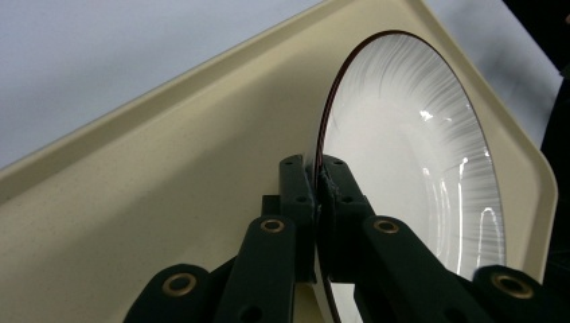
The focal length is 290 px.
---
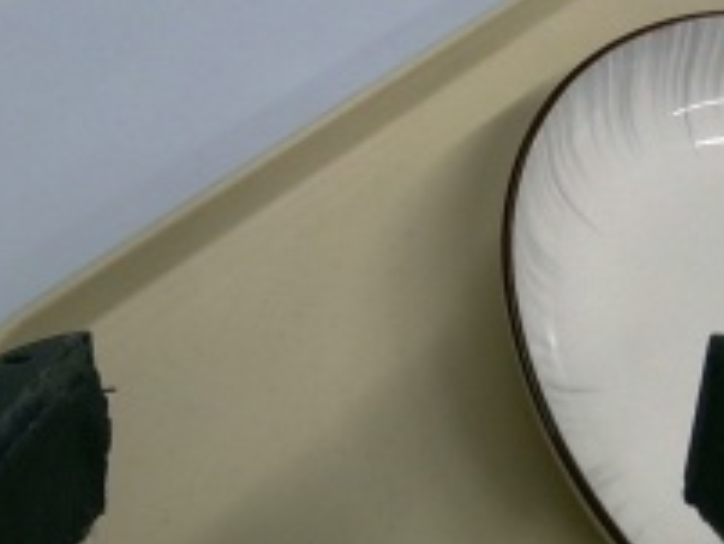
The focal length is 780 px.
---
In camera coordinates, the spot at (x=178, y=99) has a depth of 22.1 cm.
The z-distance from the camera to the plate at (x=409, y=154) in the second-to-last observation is 20.2 cm.
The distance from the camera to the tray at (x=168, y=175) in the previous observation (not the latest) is 14.1 cm.
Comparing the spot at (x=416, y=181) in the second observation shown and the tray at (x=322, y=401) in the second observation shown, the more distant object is the spot at (x=416, y=181) in the second observation shown.
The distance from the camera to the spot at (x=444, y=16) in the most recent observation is 25.6 cm.
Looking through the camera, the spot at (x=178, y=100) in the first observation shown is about 15.1 cm away.
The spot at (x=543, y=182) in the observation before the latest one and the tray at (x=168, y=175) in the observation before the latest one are 37.9 cm apart.
